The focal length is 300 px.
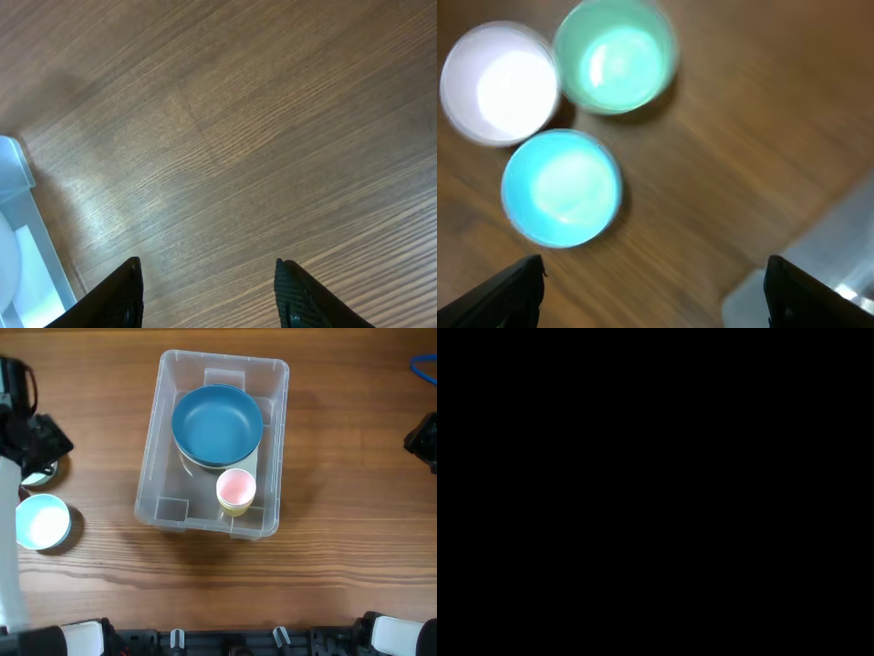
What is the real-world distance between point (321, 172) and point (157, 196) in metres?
0.17

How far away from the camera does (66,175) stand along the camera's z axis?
1.136 ft

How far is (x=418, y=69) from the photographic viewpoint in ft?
0.86

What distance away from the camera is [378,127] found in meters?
0.27

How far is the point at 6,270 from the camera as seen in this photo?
313mm

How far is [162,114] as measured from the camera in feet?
1.04

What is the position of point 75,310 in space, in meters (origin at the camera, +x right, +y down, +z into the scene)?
(-0.029, 0.030, 0.061)

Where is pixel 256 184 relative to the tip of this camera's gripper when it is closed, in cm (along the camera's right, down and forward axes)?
(3.9, -1.4, 20.2)

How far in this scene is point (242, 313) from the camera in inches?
12.00

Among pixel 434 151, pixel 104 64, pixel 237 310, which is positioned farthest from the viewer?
pixel 104 64

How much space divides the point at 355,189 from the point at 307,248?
72mm

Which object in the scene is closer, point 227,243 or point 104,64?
point 227,243

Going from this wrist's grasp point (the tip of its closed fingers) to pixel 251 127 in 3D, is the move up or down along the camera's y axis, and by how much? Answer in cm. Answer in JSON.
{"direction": "up", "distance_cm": 7.1}

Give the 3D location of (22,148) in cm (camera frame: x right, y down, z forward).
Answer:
(-24.0, -1.8, 35.8)

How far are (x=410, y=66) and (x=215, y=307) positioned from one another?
0.30m

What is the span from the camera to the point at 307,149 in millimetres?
286

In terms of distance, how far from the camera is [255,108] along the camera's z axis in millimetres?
295

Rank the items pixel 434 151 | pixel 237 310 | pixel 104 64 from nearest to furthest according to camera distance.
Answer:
pixel 434 151, pixel 237 310, pixel 104 64

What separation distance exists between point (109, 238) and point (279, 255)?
0.19 meters

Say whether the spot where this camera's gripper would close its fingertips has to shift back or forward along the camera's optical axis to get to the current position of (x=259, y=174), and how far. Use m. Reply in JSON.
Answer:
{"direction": "forward", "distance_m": 0.202}

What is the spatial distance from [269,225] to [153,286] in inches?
5.79

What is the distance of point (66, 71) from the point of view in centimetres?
34.2

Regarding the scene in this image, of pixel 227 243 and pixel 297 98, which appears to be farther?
pixel 227 243

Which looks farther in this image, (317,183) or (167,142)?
(167,142)

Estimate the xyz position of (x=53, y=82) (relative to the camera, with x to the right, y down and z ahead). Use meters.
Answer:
(-0.196, -0.096, 0.346)

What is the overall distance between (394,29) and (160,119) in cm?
23.9

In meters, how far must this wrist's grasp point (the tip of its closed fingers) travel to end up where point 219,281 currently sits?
0.23
